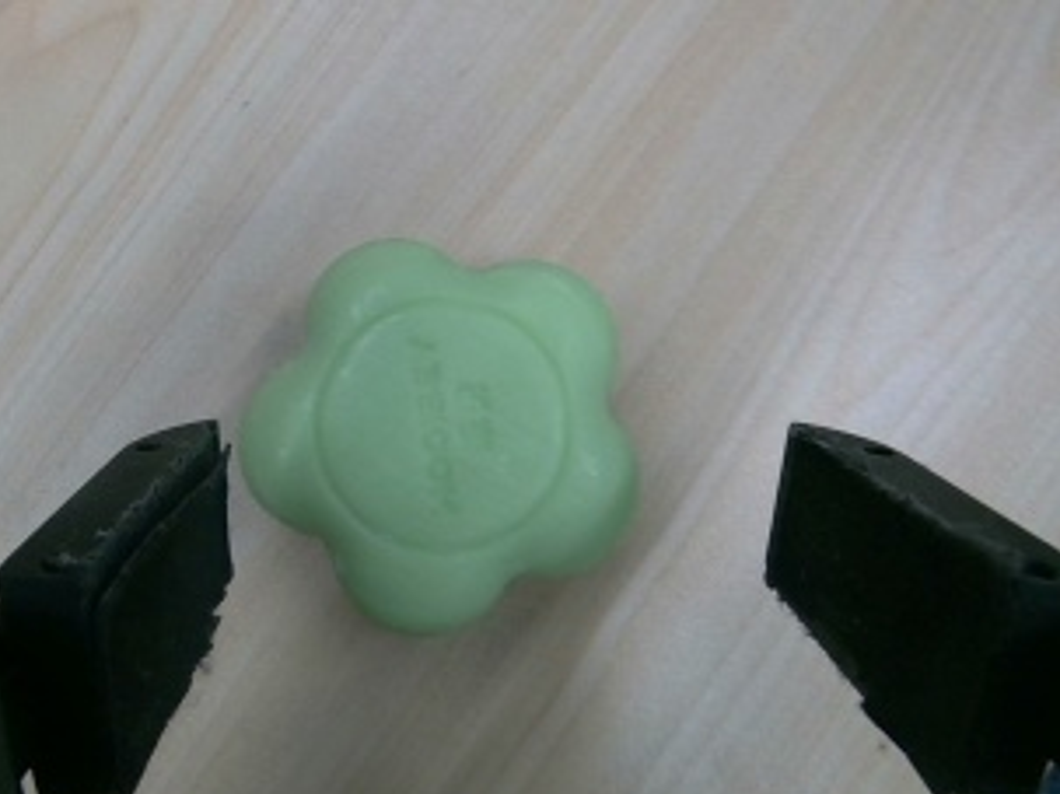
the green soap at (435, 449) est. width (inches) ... 2.3
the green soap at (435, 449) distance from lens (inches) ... 4.5
